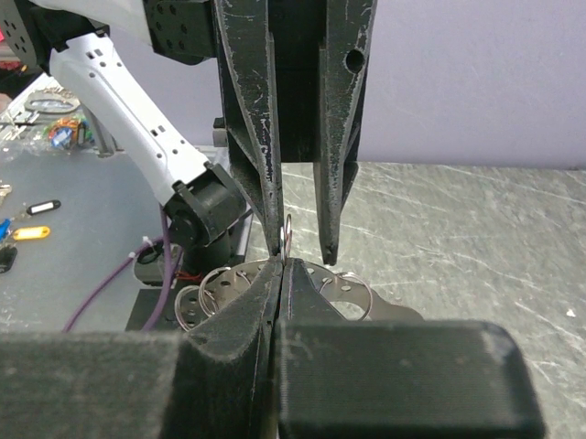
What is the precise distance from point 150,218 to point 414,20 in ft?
1.66

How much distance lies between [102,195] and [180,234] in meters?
0.28

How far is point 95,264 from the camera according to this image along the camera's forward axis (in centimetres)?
55.5

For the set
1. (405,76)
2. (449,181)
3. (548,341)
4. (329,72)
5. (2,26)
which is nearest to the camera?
(329,72)

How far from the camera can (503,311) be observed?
50.4cm

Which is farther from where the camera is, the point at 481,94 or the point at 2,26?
the point at 481,94

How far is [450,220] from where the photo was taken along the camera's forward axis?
0.63 m

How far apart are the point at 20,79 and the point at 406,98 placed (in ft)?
4.00

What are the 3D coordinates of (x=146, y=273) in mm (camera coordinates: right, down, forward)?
(-195, 73, 536)

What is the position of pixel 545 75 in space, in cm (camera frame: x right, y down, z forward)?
(42.2, -24.1, 64.6)

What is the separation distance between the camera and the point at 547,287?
0.53 m

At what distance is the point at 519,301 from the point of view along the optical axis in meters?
0.52

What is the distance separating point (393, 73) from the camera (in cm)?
65.4

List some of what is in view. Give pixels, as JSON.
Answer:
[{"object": "keyring", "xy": [287, 238]}]

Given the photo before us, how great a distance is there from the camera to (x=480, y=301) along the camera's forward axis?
515 mm

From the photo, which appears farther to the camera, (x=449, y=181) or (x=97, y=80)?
(x=449, y=181)

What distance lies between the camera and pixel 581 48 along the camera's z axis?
614mm

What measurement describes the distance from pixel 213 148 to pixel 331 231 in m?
0.67
